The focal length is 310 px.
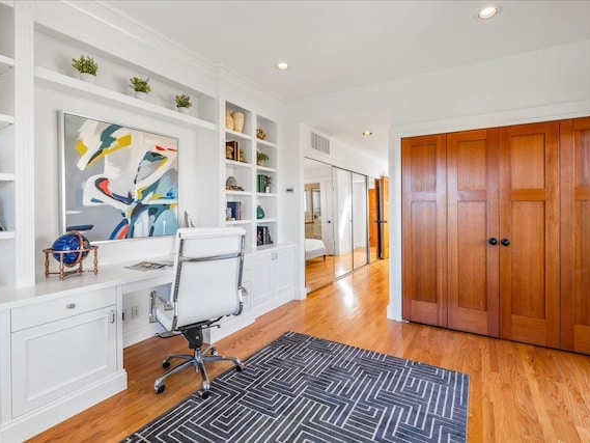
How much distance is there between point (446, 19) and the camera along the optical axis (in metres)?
2.45

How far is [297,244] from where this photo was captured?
4395mm

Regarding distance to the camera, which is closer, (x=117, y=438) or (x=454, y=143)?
(x=117, y=438)

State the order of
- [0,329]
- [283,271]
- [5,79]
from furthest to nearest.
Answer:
[283,271] > [5,79] > [0,329]

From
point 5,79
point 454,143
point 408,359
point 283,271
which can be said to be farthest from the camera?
point 283,271

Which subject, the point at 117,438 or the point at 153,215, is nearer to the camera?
the point at 117,438

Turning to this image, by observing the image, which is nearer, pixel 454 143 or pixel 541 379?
pixel 541 379

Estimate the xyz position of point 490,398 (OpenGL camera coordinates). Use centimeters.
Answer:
(132, -119, -202)

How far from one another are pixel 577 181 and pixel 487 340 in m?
1.65

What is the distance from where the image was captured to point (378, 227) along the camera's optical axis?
7.55 metres

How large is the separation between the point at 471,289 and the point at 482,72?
2232 mm

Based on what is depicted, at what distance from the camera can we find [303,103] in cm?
430

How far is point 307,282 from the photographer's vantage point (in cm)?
469

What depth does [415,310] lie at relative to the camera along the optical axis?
11.1ft

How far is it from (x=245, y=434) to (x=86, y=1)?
313cm

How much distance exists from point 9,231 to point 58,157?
0.78m

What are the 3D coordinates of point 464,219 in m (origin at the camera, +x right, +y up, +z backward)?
(1.74, 0.02, -3.10)

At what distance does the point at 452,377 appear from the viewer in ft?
7.46

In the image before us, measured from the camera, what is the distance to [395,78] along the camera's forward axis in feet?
11.6

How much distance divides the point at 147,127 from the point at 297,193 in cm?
204

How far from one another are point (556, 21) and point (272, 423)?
144 inches

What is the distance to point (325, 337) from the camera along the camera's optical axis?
3.05 metres

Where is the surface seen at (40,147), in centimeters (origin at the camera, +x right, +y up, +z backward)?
(-194, 56, -241)
